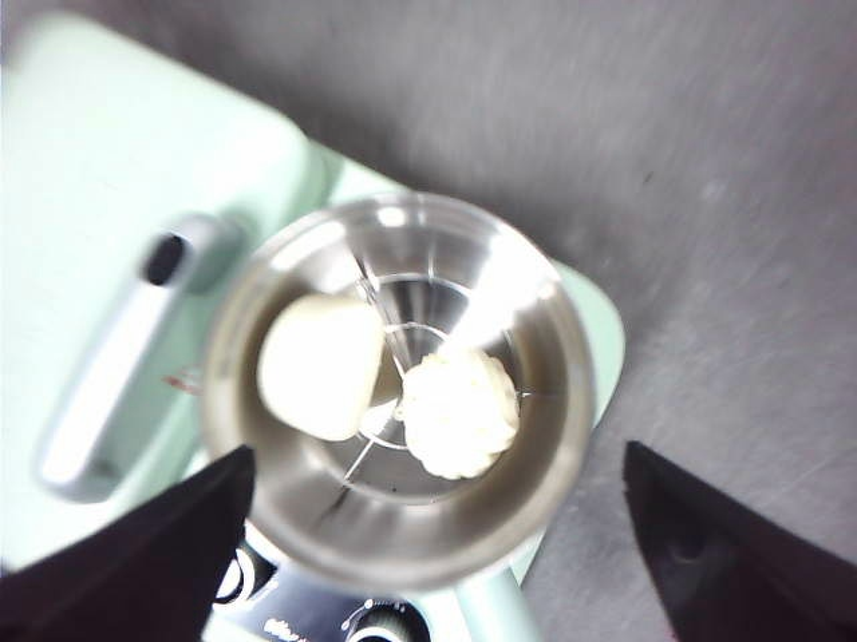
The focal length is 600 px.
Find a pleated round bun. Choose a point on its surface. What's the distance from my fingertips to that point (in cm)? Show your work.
Where the fingertips would meet: at (444, 463), depth ~ 12.3 cm
Pleated round bun: at (461, 413), depth ~ 25.0 cm
Ahead = object depth - fingertip depth = 25.0 - 12.3 = 12.7 cm
Right of the fingertips ~ 0.8 cm
Down from the fingertips ~ 1.0 cm
Straight-line distance = sqrt(ahead**2 + right**2 + down**2) = sqrt(12.7**2 + 0.8**2 + 1.0**2) = 12.8 cm
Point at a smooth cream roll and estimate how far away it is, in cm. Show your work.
Location: (320, 367)
Edge pixels: (301, 429), (336, 295)
Size in the image = sqrt((336 - 301)**2 + (429 - 295)**2) = 138 px
Actual size ~ 6.1 cm
Depth = focal length * actual size / size in the image = 600 * 6.1 / 138 = 26.5 cm
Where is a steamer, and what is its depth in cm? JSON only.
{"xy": [402, 395], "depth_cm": 28.0}
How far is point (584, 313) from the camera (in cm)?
31.8
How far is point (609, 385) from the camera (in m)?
0.318
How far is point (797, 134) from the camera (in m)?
0.380
